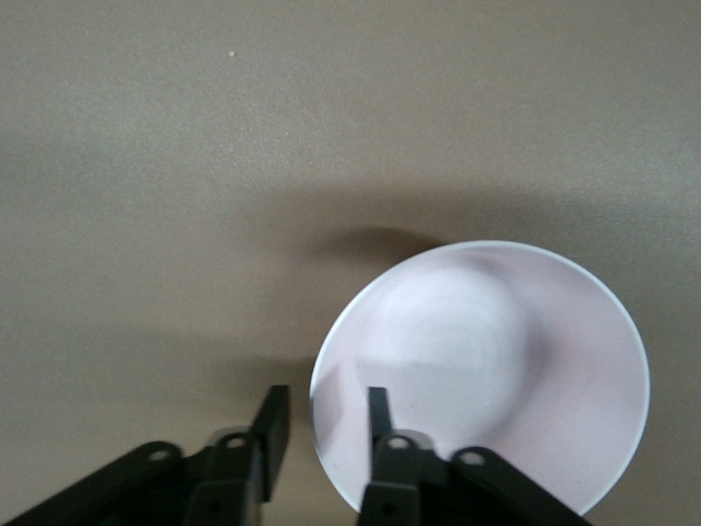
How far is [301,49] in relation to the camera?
0.169 metres

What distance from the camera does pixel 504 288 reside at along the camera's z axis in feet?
0.606

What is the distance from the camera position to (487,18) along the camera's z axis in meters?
0.167

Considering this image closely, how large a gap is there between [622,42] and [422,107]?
0.276 ft

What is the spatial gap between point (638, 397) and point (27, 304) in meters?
0.254

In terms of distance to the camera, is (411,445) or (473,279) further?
(473,279)

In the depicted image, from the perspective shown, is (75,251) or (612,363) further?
(75,251)

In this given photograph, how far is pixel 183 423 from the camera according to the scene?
0.201m

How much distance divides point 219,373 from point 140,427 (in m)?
0.049

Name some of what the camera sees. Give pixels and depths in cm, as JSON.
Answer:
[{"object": "pink bowl", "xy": [493, 363], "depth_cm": 19.3}]

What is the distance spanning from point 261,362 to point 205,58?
0.431 ft

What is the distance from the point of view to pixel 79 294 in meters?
0.188

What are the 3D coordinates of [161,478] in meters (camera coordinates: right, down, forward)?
(-0.048, 0.053, 0.106)

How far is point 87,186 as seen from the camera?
0.179 metres

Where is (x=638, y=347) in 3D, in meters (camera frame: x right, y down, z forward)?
(0.101, 0.028, 0.149)

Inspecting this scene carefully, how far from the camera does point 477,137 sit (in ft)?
0.578

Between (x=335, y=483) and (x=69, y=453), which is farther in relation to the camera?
(x=69, y=453)

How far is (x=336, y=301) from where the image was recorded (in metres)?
0.190
